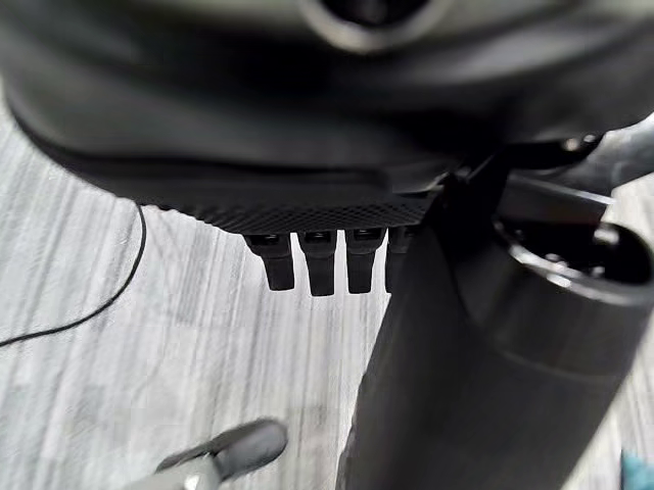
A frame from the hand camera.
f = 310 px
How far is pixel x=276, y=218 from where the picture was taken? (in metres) Its depth is about 0.088 m.
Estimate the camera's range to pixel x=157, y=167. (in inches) I'd say 2.3 in.
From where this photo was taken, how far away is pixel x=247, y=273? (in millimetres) It's about 646 mm away.
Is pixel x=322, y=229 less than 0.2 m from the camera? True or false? true
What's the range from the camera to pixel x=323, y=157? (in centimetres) It's roughly 5.6 cm from the lens.
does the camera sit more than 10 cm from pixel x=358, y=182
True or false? false
